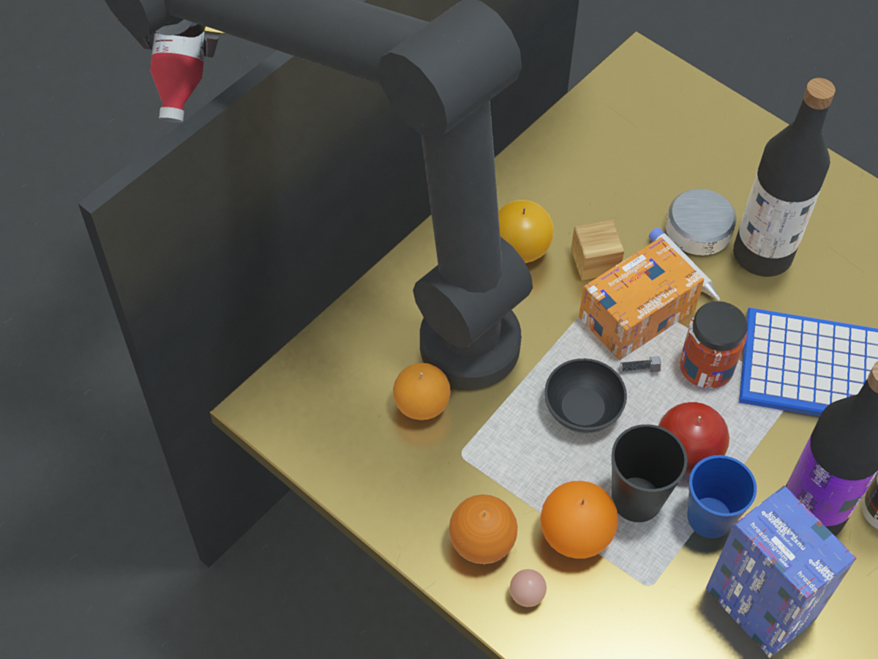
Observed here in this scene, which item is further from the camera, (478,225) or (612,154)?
(612,154)

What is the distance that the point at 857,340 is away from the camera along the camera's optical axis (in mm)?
1655

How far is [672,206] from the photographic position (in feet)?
5.704

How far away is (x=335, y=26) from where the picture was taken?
1.321 meters

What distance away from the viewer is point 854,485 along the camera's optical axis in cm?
141.6

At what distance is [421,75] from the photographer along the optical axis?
125.0 cm

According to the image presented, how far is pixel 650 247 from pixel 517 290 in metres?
0.212

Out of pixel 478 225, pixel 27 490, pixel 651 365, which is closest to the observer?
pixel 478 225

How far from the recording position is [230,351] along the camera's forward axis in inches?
71.04

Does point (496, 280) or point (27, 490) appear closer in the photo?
point (496, 280)

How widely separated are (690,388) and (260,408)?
0.507 metres

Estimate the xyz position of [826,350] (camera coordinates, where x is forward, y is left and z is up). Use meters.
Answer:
(1.650, -0.462, -0.025)

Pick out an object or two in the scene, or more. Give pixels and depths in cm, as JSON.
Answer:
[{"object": "ball", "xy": [527, 587], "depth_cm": 146.0}, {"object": "cup", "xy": [719, 494], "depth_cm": 154.6}]

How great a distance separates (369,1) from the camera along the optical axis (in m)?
1.573

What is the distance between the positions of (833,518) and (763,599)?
14.6cm

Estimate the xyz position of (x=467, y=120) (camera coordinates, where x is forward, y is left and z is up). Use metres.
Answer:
(1.312, -0.027, 0.198)

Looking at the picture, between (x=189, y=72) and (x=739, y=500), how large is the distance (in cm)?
84.5

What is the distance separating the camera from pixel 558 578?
1.507 meters
